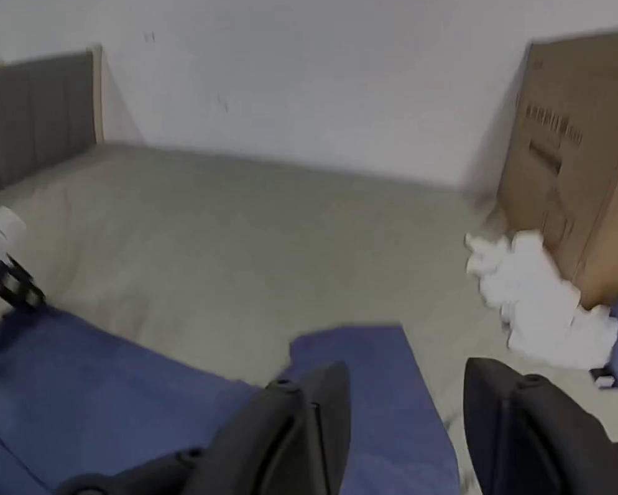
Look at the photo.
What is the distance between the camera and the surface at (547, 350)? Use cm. 38.7 cm
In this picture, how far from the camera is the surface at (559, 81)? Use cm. 55.9 cm
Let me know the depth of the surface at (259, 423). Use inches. 3.2 in
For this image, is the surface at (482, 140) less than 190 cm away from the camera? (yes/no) Yes
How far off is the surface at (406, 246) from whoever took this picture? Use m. 0.672 m
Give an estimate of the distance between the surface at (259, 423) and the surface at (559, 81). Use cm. 81.8 cm
